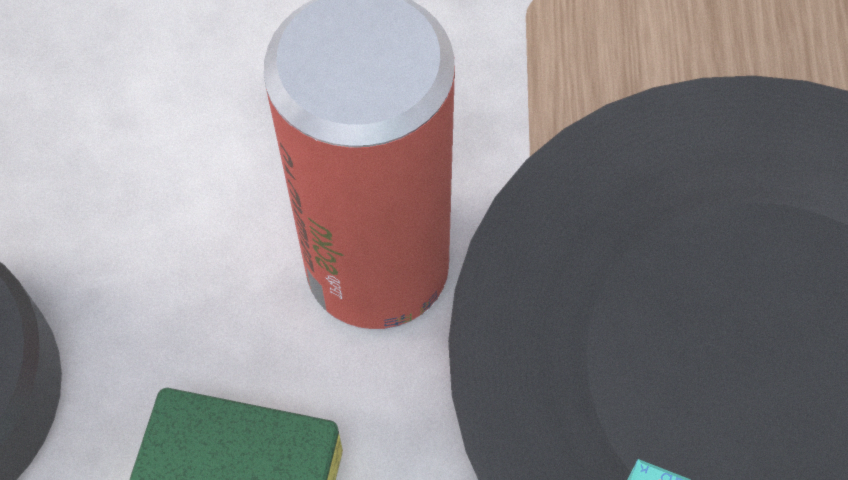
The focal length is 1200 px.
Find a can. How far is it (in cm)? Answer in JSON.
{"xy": [366, 153], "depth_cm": 32.4}
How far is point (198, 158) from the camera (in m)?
0.471
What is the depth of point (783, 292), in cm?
43.8
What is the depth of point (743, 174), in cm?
45.7
